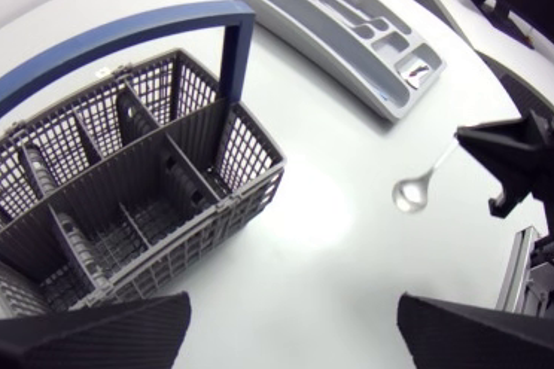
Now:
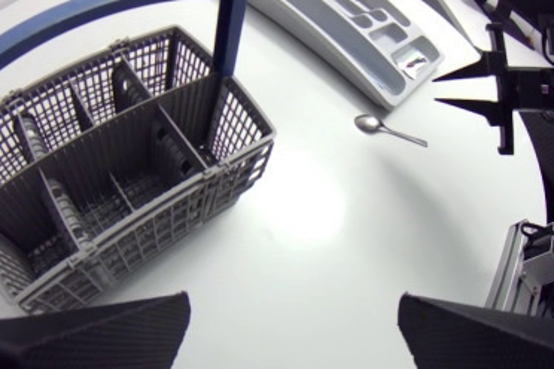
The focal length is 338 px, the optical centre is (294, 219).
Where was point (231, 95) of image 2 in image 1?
[239, 121]
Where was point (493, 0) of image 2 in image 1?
[491, 1]
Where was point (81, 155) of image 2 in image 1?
[90, 188]
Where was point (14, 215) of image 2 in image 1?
[25, 250]
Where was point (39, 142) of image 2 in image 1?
[46, 173]
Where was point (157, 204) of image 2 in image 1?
[171, 240]
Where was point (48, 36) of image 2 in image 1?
[51, 79]
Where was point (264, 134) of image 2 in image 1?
[274, 161]
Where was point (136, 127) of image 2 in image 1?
[144, 157]
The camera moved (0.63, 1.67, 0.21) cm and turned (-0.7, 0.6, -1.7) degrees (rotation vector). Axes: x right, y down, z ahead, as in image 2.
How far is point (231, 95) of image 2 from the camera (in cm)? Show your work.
Match in image 1: (239, 121)
Lens distortion: too large to triangulate
Depth by eye ≈ 25.9 cm
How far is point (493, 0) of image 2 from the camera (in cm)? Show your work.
Match in image 1: (491, 1)
Lens distortion: too large to triangulate
Depth by eye ≈ 115.8 cm
